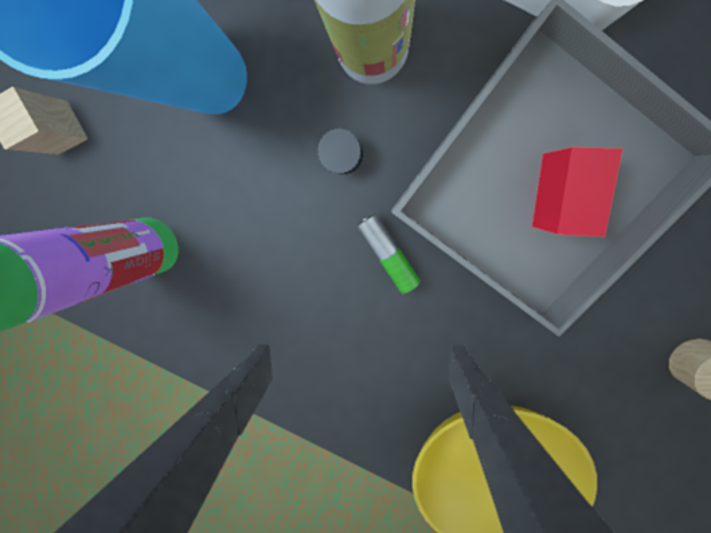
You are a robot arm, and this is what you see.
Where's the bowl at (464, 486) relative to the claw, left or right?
My answer: right.
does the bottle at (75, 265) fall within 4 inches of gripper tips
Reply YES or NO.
NO
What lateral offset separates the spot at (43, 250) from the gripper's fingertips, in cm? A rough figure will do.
18 centimeters left to line up with the spot at (43, 250).
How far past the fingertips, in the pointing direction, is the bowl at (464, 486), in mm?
Close to 106 millimeters.
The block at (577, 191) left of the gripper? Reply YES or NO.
NO
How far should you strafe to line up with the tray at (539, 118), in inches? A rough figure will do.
Best guess: 5 inches right.
